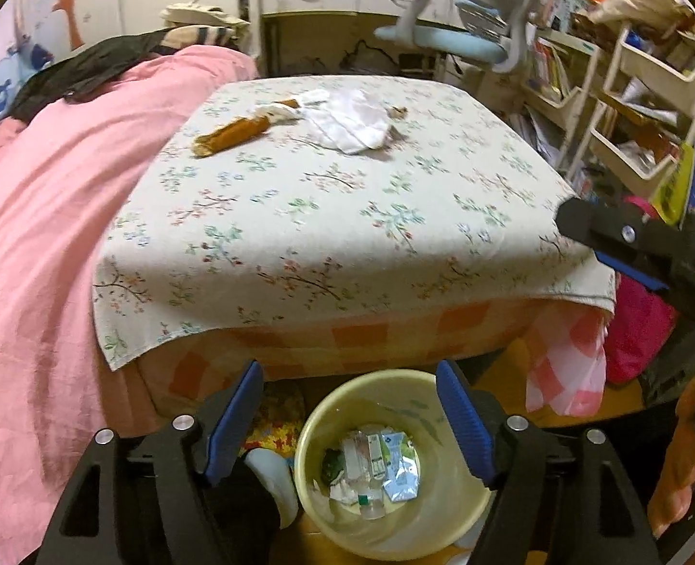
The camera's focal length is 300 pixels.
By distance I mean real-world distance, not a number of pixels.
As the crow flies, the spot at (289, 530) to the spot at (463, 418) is four hundred sixty millimetres.
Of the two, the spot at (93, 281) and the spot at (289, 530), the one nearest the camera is the spot at (93, 281).
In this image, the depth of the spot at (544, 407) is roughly three hundred forty-two millimetres.
